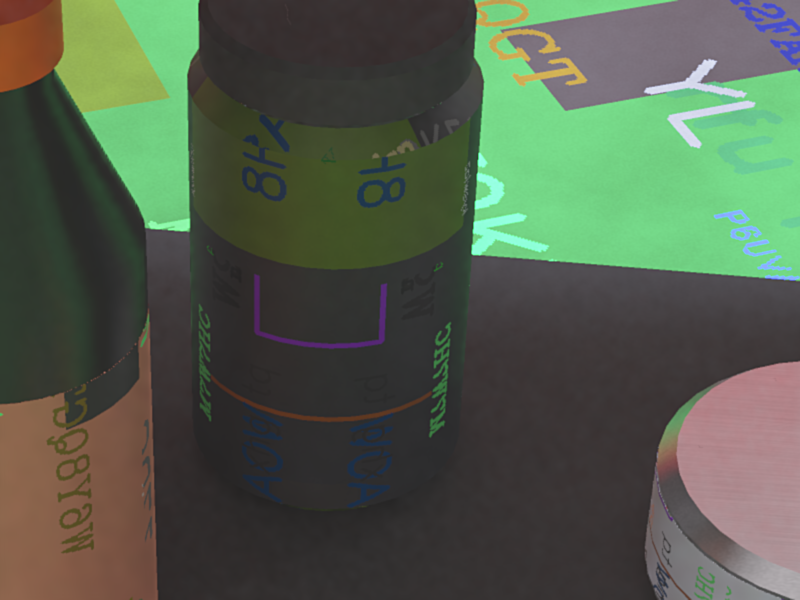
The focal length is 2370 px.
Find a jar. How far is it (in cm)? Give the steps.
Pixel: (331, 242)
Endpoints: (190, 255), (471, 255)
Size in the image = 471 − 190 = 281 px
Physical size ≈ 6.4 cm
Depth = focal length × physical size ÷ size in the image = 2370 × 6.4 ÷ 281 = 54.0 cm
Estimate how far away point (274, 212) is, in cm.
51.0
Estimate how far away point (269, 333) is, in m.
0.531
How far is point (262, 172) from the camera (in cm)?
50.5
